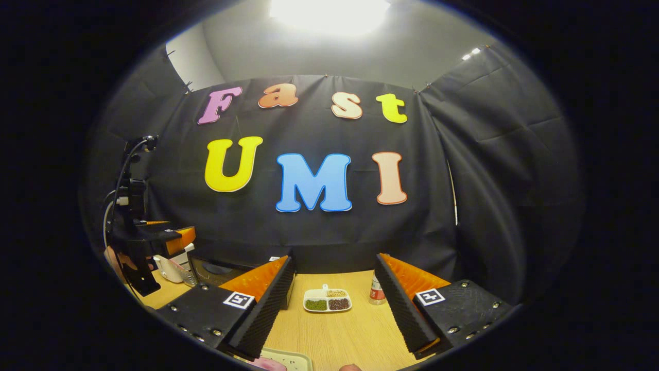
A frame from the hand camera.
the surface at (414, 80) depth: 985 mm
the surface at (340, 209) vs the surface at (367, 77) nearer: the surface at (340, 209)
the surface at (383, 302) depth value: 392 mm
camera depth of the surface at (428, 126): 846 mm
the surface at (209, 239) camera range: 623 mm
